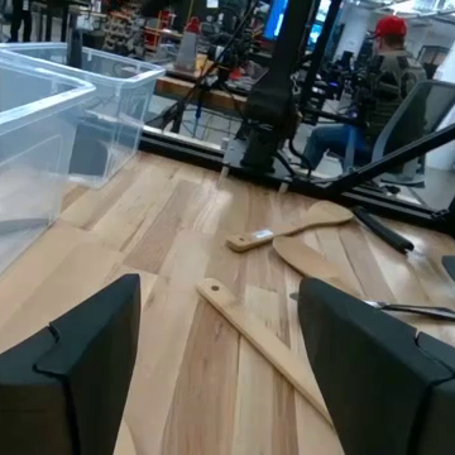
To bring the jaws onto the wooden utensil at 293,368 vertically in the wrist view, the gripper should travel seventeen centimetres down.
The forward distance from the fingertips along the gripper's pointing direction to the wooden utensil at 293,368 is eighteen centimetres.
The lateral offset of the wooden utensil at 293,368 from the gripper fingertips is eight centimetres right.
